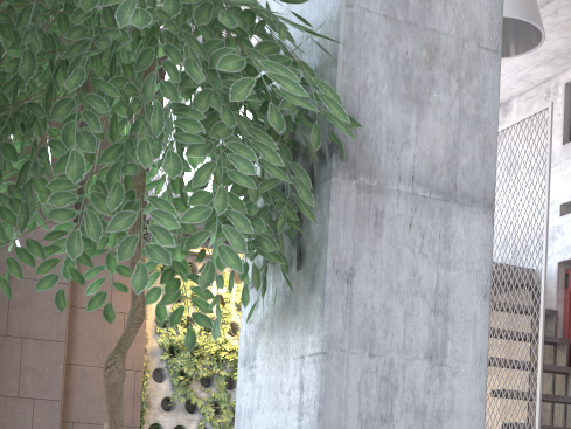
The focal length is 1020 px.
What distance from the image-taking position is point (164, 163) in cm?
188

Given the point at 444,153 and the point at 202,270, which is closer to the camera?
the point at 202,270

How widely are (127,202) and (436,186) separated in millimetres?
707

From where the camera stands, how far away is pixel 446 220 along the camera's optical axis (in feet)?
7.43

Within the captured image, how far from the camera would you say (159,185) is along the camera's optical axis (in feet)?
8.74

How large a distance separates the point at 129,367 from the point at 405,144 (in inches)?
283

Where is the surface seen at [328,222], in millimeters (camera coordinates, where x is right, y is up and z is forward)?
(89, -18, 2156)

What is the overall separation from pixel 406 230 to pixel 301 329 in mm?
307

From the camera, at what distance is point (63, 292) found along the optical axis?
2418 millimetres

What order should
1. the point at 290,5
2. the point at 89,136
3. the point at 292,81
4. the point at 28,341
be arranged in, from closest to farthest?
1. the point at 89,136
2. the point at 292,81
3. the point at 290,5
4. the point at 28,341

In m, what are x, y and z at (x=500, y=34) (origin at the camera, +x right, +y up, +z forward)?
(0.49, 0.40, 2.43)

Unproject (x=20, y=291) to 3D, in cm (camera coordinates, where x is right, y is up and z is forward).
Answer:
(-222, -65, 877)

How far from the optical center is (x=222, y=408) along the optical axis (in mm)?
9462

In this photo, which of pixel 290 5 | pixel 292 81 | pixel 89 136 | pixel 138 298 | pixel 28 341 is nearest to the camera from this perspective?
pixel 89 136

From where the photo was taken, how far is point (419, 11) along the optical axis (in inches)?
92.4

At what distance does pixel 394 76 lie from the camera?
2286 mm

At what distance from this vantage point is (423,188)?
7.40 feet

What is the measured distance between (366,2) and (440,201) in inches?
17.4

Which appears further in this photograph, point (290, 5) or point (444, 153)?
point (290, 5)

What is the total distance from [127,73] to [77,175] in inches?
25.3

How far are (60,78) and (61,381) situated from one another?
6.59 metres

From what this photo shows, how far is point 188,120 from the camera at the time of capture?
1.94m

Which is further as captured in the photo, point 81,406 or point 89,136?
point 81,406
